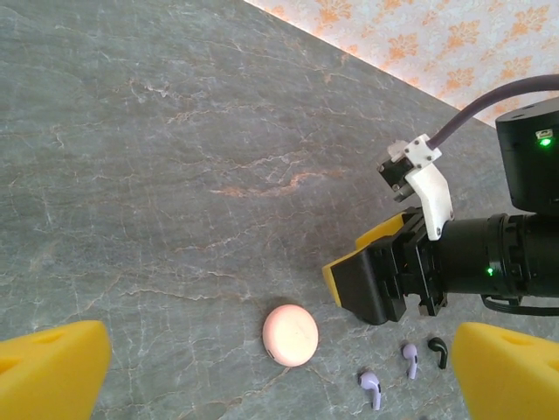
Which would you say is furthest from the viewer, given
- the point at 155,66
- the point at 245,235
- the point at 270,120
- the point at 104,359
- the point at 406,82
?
the point at 406,82

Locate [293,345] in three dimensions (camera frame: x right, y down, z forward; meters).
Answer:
(0.014, 0.109, 0.279)

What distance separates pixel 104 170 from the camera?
0.286 meters

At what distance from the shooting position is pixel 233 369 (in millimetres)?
269

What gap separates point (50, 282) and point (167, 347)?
9.3cm

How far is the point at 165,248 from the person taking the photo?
0.928 ft

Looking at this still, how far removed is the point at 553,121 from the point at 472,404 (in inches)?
6.76

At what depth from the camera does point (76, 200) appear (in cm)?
26.6

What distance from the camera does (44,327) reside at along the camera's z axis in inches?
8.80

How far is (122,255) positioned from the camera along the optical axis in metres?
0.265

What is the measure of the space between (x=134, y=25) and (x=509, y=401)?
0.429 metres

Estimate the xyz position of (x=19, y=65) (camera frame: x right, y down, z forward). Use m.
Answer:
(-0.217, -0.123, 0.289)

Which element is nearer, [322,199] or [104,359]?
[104,359]

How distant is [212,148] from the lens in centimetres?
34.7

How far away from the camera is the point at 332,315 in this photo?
13.05 inches

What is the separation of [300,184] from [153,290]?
0.634 ft

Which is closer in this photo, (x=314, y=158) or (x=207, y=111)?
(x=207, y=111)

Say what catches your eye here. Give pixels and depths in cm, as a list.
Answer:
- pink case (290, 332): 28.2 cm
